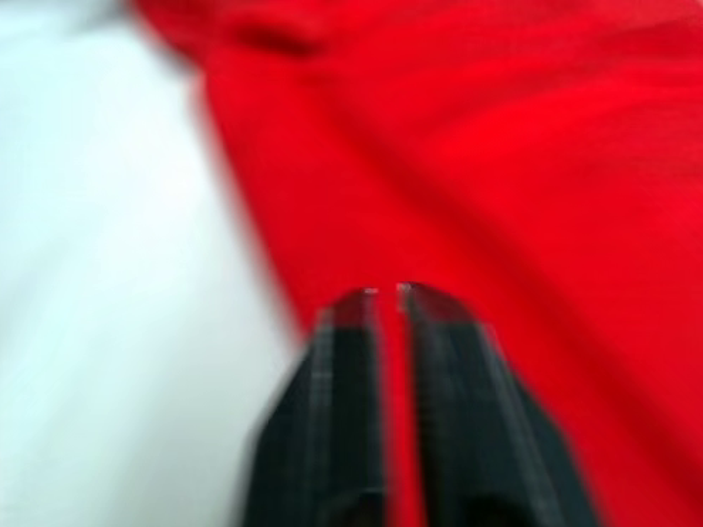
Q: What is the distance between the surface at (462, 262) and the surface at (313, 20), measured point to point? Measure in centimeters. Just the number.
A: 16.8
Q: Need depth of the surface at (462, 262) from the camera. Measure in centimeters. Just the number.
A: 17.6
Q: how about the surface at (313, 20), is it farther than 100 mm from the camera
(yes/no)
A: yes
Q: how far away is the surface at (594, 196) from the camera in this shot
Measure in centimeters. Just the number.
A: 19.5
